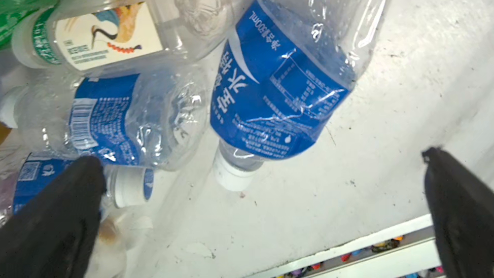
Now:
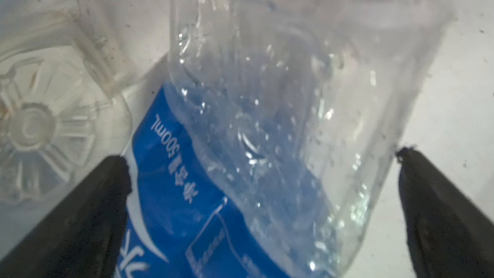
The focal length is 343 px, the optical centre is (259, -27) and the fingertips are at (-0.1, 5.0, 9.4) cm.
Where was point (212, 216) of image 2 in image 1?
[287, 58]
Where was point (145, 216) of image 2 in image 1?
[247, 61]
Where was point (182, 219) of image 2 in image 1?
[269, 60]
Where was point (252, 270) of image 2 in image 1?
[311, 76]
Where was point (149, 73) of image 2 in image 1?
out of view
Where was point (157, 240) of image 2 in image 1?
[253, 72]
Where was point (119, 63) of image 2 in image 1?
out of view
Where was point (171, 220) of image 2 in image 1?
[263, 61]
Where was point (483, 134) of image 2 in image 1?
[450, 48]
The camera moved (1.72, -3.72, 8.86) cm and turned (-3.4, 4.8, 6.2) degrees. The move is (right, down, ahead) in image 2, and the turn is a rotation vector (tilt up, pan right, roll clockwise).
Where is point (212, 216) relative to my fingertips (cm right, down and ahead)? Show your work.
Same point in image 1: (287, 58)
Lens distortion: small
Corrected for the turn = (287, 58) rotated by (3.4, -4.8, -6.2) degrees = (266, 34)
Shift in y = 34 - 216 = -182 px
Pixels from centre = 34 - (-27) = 61 px
Depth = (focal length × move down - pixels from centre × move ahead) / shift = (343 × (-3.72) - 61 × 8.86) / (-182) = (-1275.96 - 540.46) / (-182) = -1816.42 / (-182) = 10.0 cm
Right of the camera ≈ -1.4 cm
Down from the camera ≈ 6.7 cm
Offset = (right, down, depth) - fingertips = (-1.4, 6.7, 10.0) - (-0.1, 5.0, 9.4) = (-1.3, 1.7, 0.6) cm
Between the fingers? maybe
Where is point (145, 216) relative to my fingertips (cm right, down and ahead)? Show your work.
Same point in image 1: (247, 61)
Lens distortion: small
Corrected for the turn = (247, 61) rotated by (3.4, -4.8, -6.2) degrees = (227, 42)
Shift in y = 42 - 216 = -174 px
Pixels from centre = 42 - (-27) = 69 px
Depth = (focal length × move down - pixels from centre × move ahead) / shift = (343 × (-3.72) - 69 × 8.86) / (-174) = (-1275.96 - 611.34) / (-174) = -1887.3 / (-174) = 10.8 cm
Right of the camera ≈ -3.6 cm
Down from the camera ≈ 7.2 cm
Offset = (right, down, depth) - fingertips = (-3.6, 7.2, 10.8) - (-0.1, 5.0, 9.4) = (-3.5, 2.2, 1.4) cm
Between the fingers? no
